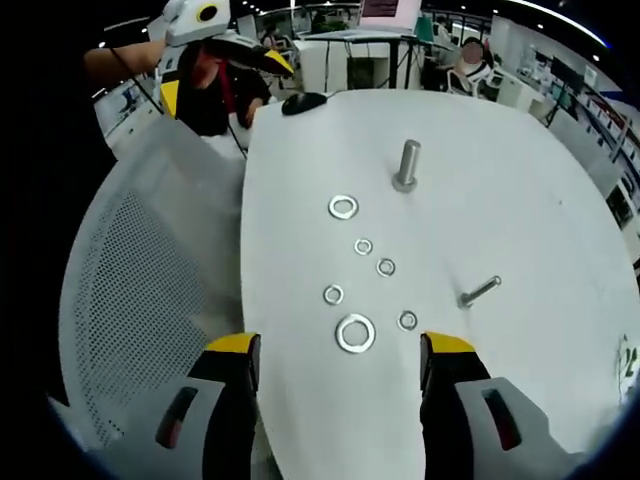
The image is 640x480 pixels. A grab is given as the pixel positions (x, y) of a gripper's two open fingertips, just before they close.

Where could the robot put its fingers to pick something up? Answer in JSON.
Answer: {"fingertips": [[394, 168], [422, 160]]}

